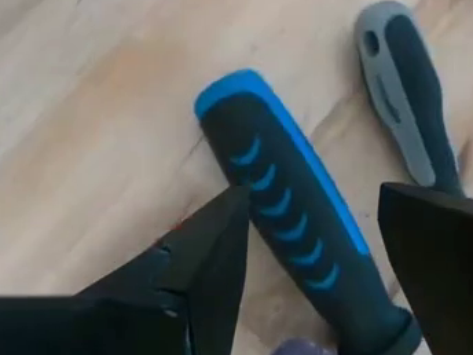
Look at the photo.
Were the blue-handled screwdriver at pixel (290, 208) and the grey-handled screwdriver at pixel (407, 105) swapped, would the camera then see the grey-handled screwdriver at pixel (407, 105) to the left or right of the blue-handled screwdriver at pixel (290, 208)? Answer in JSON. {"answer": "left"}
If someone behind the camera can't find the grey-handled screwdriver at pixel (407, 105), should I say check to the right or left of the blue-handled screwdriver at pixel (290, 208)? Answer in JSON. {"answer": "right"}
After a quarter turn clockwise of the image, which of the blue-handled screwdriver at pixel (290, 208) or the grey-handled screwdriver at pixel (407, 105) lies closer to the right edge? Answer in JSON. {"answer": "the grey-handled screwdriver"}
